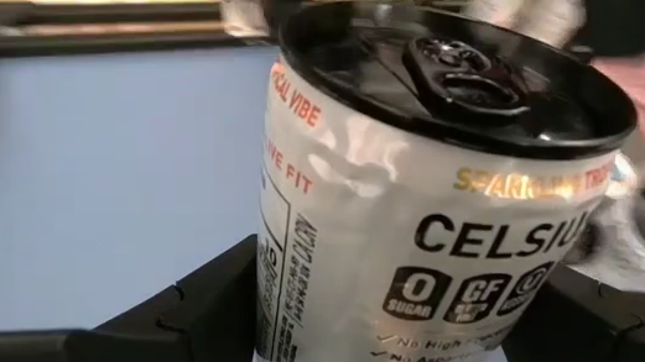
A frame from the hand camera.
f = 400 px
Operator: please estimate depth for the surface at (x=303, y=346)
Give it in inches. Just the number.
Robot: 3.0
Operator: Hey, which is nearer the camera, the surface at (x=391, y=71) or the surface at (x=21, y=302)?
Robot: surface at (x=391, y=71)
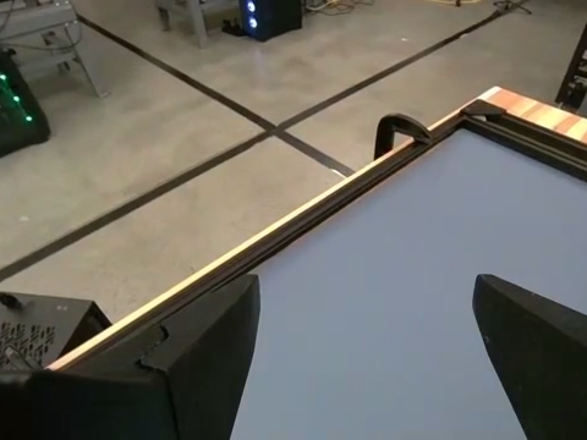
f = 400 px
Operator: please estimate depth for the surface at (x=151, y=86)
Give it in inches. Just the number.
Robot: 111.2
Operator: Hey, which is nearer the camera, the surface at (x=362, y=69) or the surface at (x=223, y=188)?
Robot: surface at (x=223, y=188)
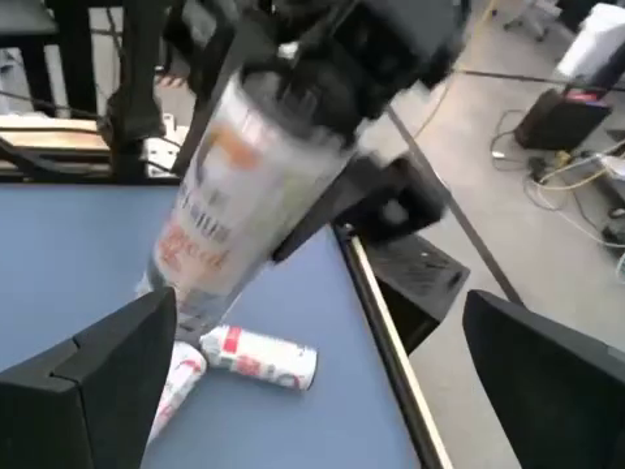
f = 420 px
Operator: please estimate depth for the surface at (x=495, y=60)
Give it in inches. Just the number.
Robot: 150.1
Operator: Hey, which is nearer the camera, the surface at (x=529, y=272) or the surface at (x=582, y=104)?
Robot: surface at (x=529, y=272)
